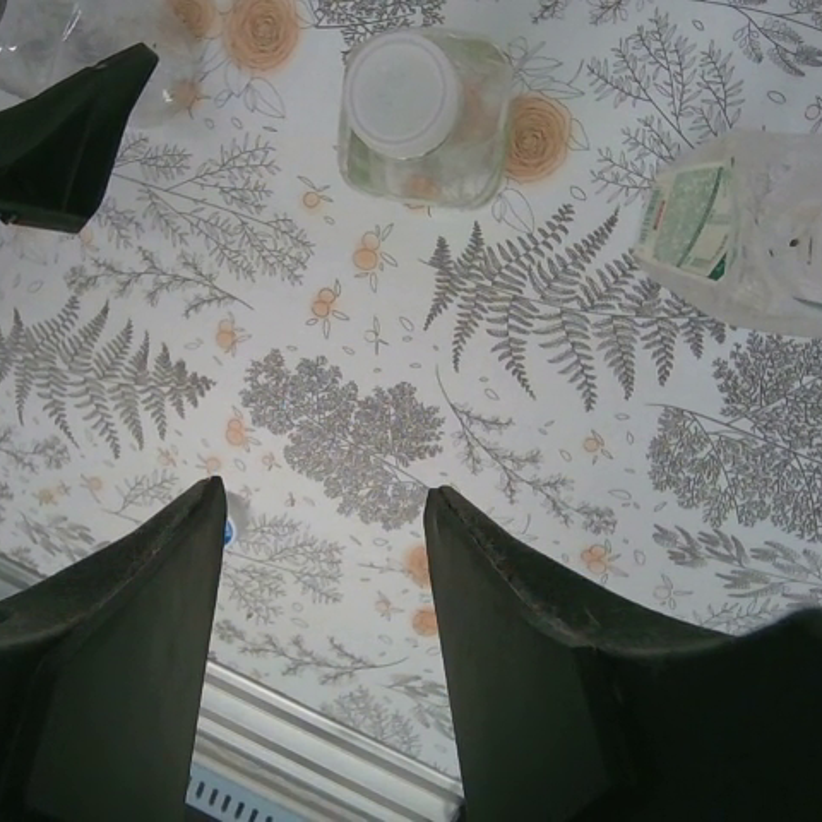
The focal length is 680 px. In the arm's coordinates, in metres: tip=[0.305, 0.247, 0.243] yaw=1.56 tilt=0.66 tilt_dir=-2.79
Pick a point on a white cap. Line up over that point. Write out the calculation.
White cap: at (401, 86)
Spot straight below the gripper: (441, 341)
Offset right in the image ≈ 0.003 m
Offset up in the image ≈ 0.096 m
Image right, in the arm's axes = (cos(yaw), sin(yaw)) = (cos(1.56), sin(1.56)) = (0.011, 1.000)
Image up, in the arm's axes = (-sin(yaw), cos(yaw)) = (-1.000, 0.011)
Move = offset right × image right + offset up × image up = 0.003 × (0.011, 1.000) + 0.096 × (-1.000, 0.011) = (-0.096, 0.004) m
Target = tip + move = (0.305, 0.247) + (-0.096, 0.004) = (0.209, 0.251) m
Length of the move = √((-0.096)² + 0.004²) = 0.096 m
Lined up to begin with (within 0.02 m)? 0.096 ≥ 0.02, so no
